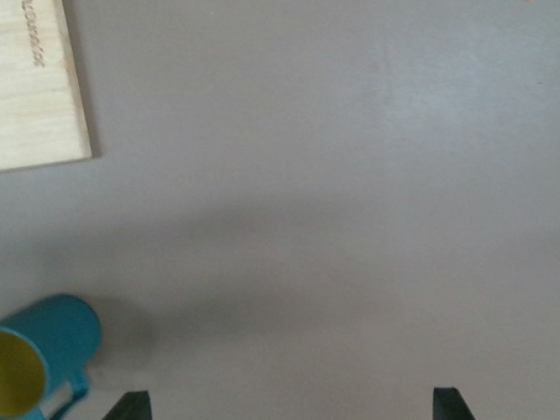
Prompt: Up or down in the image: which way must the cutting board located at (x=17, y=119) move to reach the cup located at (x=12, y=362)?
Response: Down

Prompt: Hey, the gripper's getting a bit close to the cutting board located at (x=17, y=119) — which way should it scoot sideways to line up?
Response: Left

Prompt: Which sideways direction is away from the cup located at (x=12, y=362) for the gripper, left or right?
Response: Right

